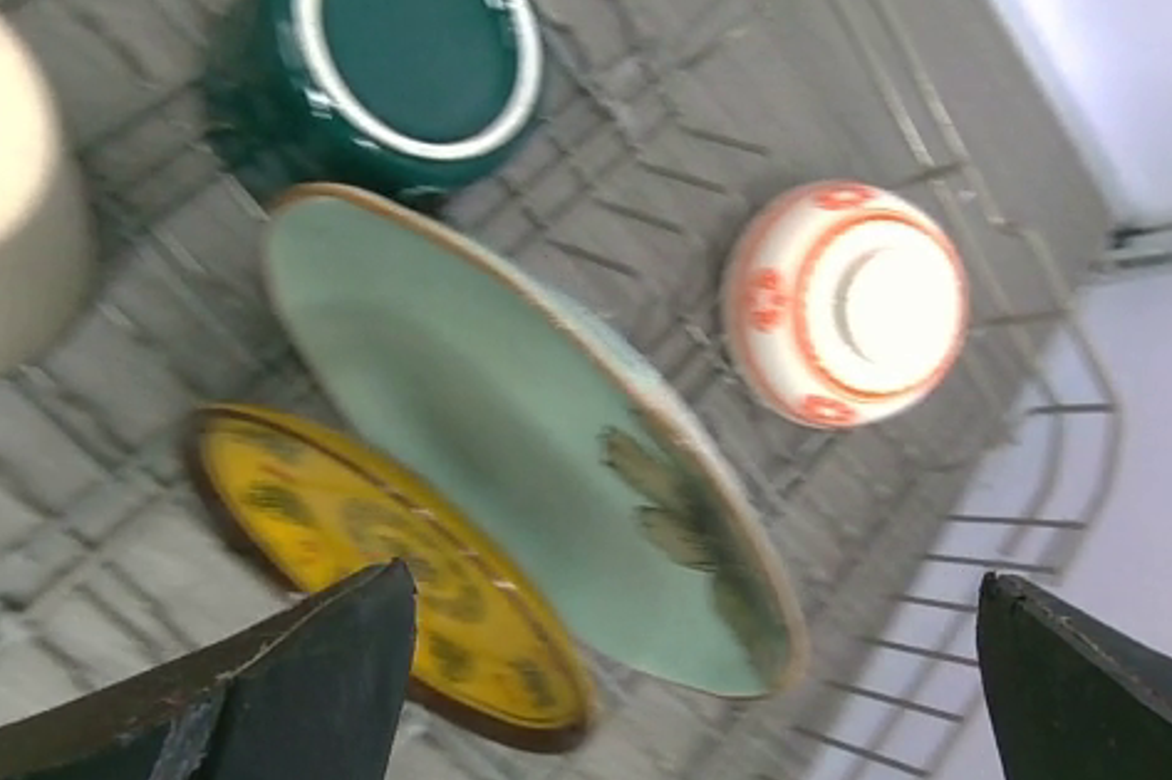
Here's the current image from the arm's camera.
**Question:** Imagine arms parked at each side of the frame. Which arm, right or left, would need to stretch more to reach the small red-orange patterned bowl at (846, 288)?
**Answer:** Left

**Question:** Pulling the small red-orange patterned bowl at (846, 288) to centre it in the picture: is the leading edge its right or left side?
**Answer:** Left

